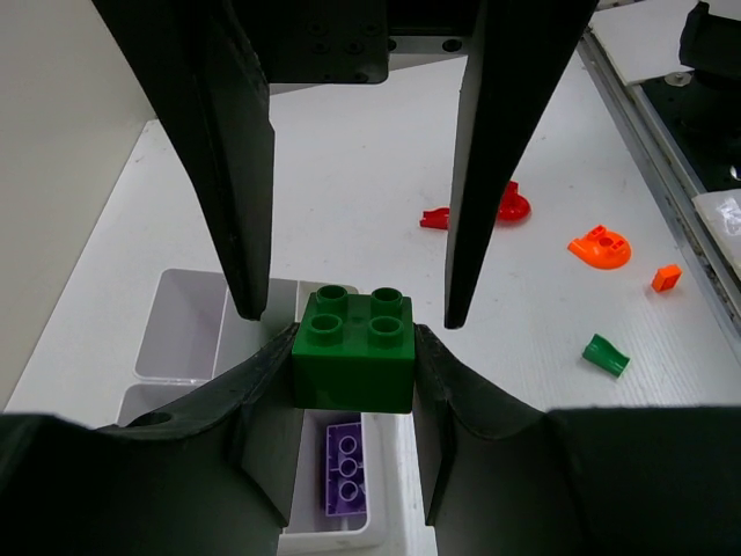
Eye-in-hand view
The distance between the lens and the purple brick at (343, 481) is 0.321 metres.
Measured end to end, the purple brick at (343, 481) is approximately 0.062 metres.
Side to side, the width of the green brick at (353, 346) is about 0.031 metres.
